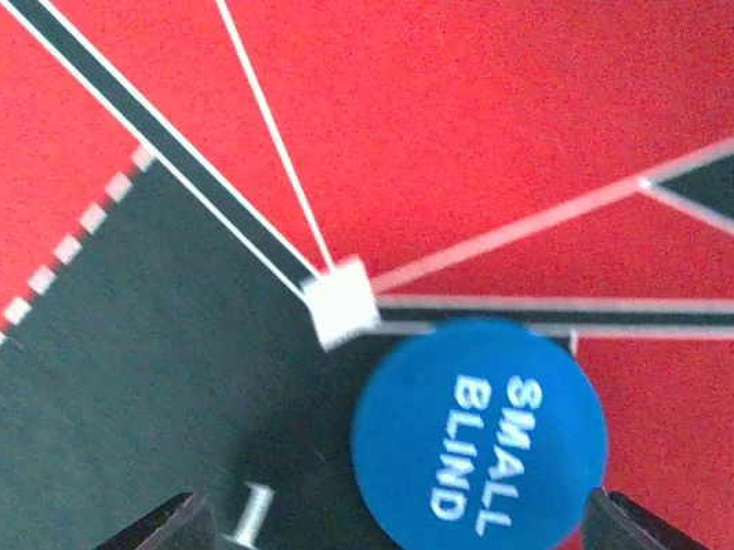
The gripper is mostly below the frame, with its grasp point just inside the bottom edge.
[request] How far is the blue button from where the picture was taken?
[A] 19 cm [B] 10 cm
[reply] B
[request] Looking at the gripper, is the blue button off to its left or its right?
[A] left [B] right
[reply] B
